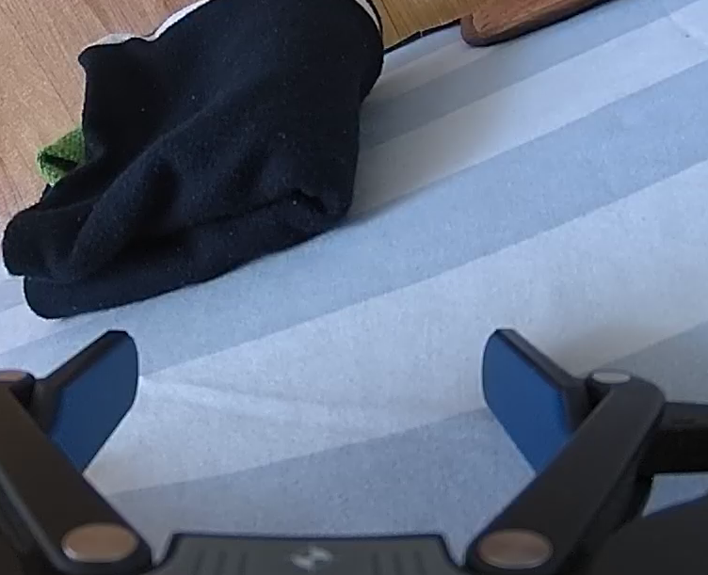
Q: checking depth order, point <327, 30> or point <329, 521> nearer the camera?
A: point <329, 521>
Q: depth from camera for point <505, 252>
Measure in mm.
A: 235
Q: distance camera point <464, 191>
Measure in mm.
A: 271
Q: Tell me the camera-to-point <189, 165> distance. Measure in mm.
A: 257
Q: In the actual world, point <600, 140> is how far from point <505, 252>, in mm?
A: 63
